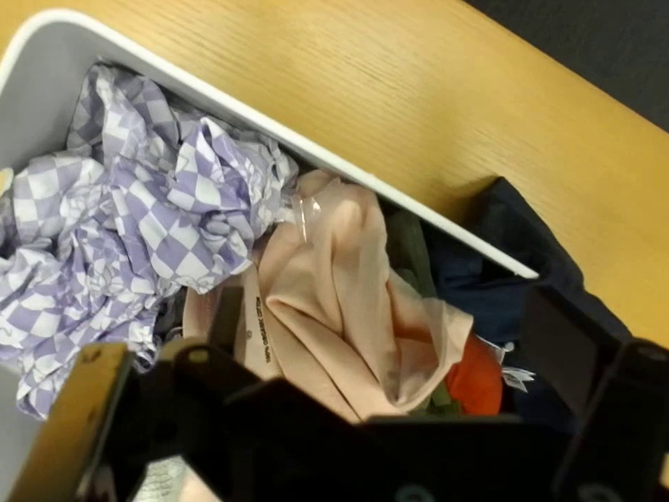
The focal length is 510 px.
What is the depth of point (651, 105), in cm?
130.9
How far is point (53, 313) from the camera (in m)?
0.314
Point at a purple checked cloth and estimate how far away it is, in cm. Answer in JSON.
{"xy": [130, 217], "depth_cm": 28.4}
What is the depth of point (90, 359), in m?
0.110
